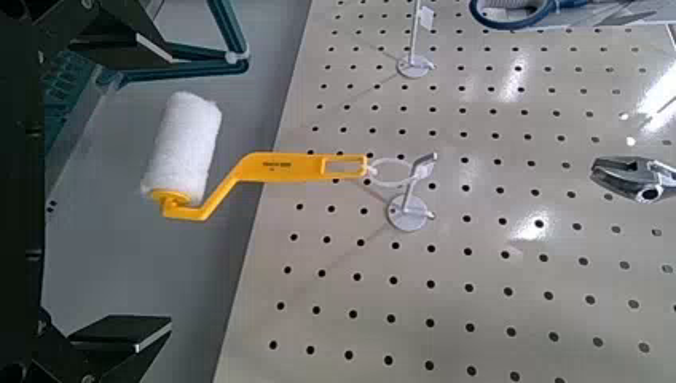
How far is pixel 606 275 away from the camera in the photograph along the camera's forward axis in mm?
258

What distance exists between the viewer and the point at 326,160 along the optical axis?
24.4 cm

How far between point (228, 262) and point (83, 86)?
0.191 meters

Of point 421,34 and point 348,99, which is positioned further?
point 421,34

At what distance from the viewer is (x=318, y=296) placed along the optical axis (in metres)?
0.273

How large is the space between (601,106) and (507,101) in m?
0.085

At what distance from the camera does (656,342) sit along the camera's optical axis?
0.236 m

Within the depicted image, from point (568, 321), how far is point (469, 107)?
0.672ft

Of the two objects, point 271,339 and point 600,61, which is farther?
point 600,61

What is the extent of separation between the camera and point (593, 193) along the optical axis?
288mm

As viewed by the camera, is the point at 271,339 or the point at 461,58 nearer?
the point at 271,339

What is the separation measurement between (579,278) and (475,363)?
10.4 cm

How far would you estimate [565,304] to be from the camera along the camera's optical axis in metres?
0.252

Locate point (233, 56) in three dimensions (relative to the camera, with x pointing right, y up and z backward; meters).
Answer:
(-0.079, 0.103, -0.258)

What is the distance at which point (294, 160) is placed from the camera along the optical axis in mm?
247

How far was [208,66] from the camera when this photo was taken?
27.1 cm

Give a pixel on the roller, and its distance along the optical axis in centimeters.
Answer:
(254,168), 24.7 centimeters

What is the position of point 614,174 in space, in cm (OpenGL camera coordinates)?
(15.5, 1.1, -19.2)
